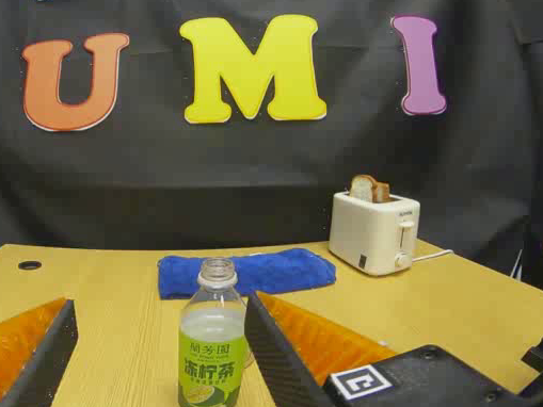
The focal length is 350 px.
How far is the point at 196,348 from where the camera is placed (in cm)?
21.4

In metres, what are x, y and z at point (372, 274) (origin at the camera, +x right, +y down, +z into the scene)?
(0.211, 0.161, 0.651)

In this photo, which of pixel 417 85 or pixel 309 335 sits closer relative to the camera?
pixel 309 335

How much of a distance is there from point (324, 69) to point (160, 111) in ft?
1.308

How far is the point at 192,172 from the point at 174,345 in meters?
0.443

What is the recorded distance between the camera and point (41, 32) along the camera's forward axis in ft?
1.986

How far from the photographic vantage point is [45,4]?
0.593 meters

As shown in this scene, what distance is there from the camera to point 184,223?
2.478 ft

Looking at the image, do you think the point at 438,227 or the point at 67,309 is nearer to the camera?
the point at 67,309

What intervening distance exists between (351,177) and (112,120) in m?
0.575

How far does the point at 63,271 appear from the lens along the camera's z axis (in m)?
0.560

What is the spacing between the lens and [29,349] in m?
0.086

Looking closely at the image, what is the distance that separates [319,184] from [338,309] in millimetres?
346

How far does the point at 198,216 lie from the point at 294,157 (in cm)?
26.4

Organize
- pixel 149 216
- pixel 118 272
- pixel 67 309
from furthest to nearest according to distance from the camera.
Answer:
pixel 149 216 → pixel 118 272 → pixel 67 309

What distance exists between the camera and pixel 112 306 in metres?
0.468

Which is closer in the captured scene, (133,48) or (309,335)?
(309,335)

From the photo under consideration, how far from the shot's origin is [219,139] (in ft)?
2.359

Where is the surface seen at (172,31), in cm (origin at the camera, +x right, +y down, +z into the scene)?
(-20.4, -44.9, 65.7)

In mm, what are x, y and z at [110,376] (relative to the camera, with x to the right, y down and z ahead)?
(-156, 231, 305)

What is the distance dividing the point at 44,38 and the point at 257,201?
0.717 meters

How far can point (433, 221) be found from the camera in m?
0.815

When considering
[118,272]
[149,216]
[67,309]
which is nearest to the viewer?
[67,309]
